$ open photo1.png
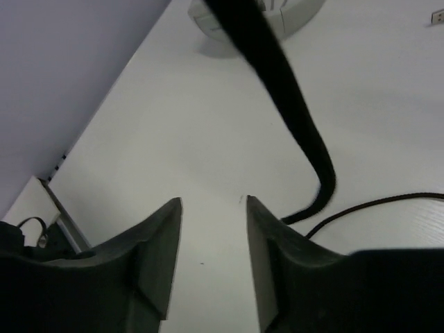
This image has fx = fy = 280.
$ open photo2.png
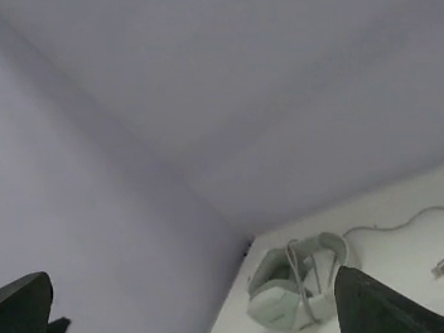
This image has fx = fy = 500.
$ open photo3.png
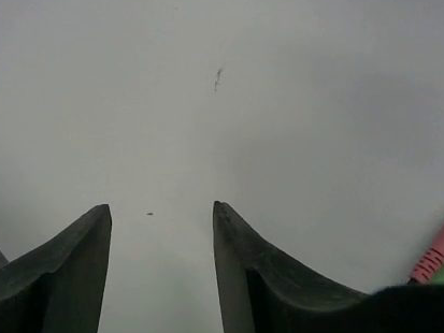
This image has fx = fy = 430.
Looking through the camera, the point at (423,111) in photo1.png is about 26.0 centimetres away.
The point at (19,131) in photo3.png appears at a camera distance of 32.8 centimetres.
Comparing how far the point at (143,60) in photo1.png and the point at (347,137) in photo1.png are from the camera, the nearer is the point at (347,137) in photo1.png.
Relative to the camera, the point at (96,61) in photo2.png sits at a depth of 107.0 centimetres.
